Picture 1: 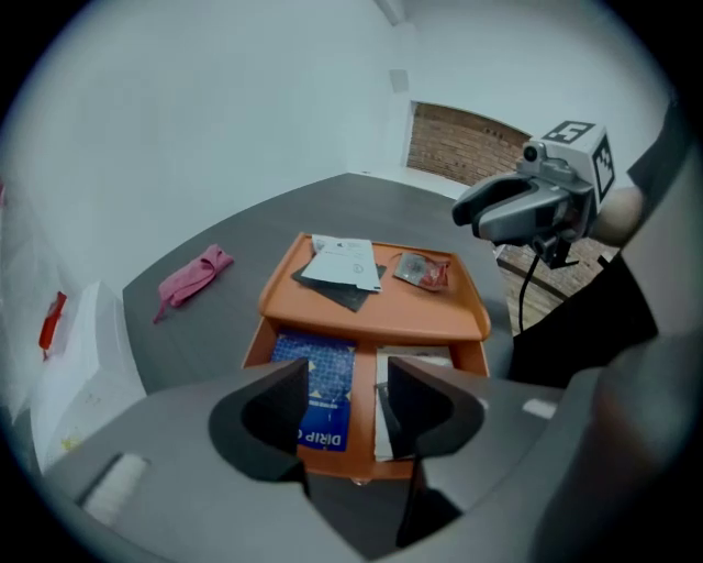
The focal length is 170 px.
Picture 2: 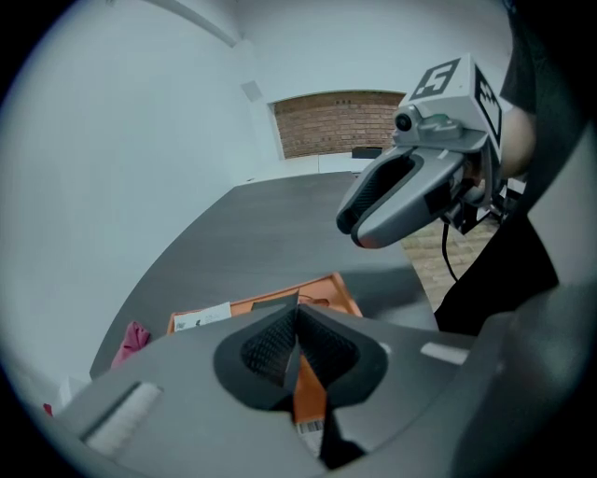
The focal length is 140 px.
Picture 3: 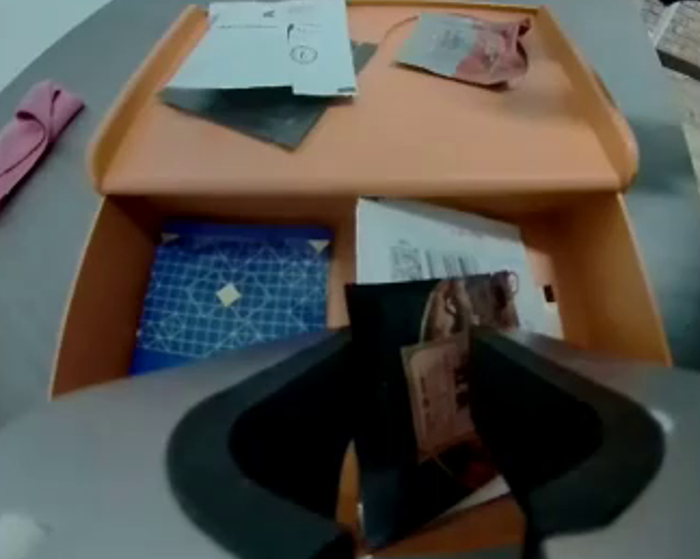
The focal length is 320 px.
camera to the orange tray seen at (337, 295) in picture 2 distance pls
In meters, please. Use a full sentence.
Seen from the camera, the orange tray seen at (337, 295) in picture 2 lies at a depth of 0.151 m.
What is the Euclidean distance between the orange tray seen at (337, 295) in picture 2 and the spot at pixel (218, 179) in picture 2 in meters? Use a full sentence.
The straight-line distance between the orange tray seen at (337, 295) in picture 2 and the spot at pixel (218, 179) in picture 2 is 0.855 m.
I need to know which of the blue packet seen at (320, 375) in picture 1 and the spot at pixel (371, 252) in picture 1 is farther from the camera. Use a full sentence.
Seen from the camera, of the blue packet seen at (320, 375) in picture 1 and the spot at pixel (371, 252) in picture 1 the further one is the spot at pixel (371, 252) in picture 1.
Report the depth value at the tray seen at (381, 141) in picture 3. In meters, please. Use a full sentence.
The tray seen at (381, 141) in picture 3 is at a depth of 0.123 m.
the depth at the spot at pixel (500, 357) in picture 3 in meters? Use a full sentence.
Measured from the camera, the spot at pixel (500, 357) in picture 3 is 0.080 m away.
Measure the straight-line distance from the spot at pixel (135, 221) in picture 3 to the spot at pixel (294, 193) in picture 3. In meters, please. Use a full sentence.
The distance from the spot at pixel (135, 221) in picture 3 to the spot at pixel (294, 193) in picture 3 is 0.093 m.
